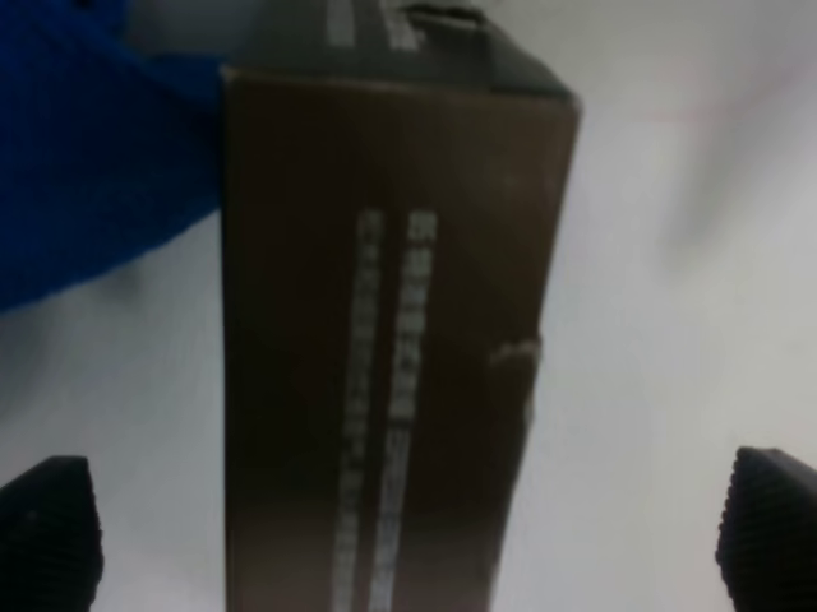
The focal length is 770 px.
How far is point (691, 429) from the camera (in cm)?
17.0
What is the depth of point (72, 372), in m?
0.148
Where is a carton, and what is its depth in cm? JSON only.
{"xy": [382, 383], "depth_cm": 7.8}
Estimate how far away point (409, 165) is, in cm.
6.8
